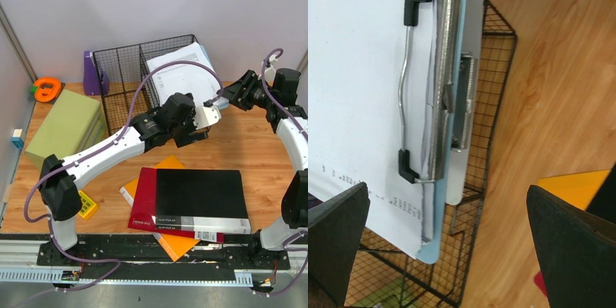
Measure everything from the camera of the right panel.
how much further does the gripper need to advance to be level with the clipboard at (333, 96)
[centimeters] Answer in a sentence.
Measured along the approach axis, the fingertips are short of the clipboard at (333, 96) by 7.4 cm.
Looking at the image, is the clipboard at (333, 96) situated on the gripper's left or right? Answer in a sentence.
Relative to the gripper, the clipboard at (333, 96) is on the left.
